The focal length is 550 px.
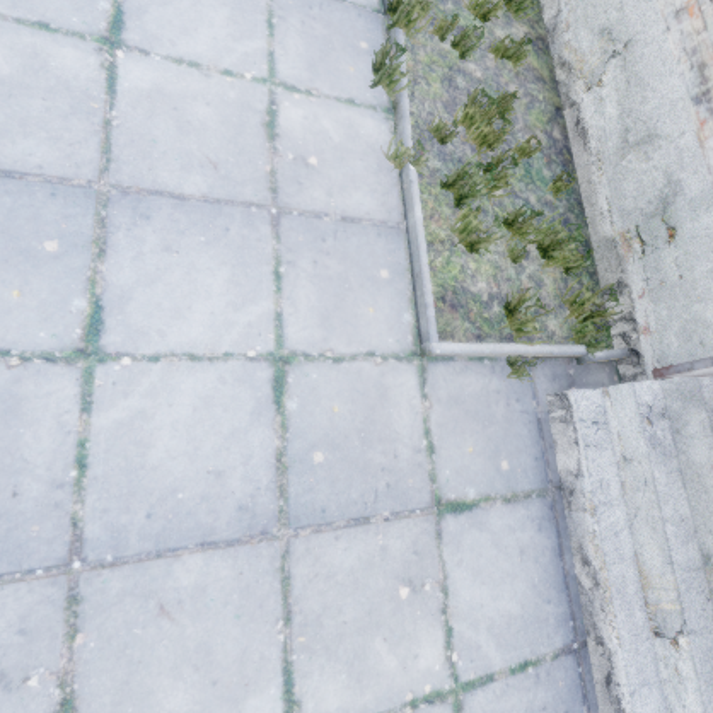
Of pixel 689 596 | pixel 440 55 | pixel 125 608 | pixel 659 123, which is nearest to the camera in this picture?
pixel 125 608

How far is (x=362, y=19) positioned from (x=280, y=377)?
3.10 m

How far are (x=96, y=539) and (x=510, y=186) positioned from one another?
3881mm

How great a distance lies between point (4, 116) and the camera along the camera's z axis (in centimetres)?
309

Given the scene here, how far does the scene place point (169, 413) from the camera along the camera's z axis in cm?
314

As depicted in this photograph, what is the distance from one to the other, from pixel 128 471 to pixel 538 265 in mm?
3369

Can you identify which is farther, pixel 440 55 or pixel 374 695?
pixel 440 55

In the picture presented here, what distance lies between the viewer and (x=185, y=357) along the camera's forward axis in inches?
127

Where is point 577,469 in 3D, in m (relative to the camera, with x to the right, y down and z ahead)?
(1.61, 0.80, 3.94)

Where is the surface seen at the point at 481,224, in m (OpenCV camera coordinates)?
(0.96, -1.02, 3.98)

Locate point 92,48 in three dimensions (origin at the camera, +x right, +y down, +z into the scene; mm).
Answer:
(-1621, -1922, 3346)

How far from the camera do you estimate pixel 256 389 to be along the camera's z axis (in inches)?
132

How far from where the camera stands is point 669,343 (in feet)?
13.6

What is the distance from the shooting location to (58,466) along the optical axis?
9.54ft

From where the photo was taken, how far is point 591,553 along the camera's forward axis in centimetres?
386

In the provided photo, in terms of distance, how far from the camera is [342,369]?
359 cm

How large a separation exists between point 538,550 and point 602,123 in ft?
12.2

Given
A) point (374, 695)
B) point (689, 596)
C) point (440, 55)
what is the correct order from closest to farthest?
point (374, 695) → point (689, 596) → point (440, 55)

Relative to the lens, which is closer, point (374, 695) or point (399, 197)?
point (374, 695)

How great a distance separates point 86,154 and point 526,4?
4.68 metres

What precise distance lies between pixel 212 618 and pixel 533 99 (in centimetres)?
492

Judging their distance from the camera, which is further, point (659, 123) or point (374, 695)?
point (659, 123)

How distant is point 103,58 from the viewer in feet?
11.0
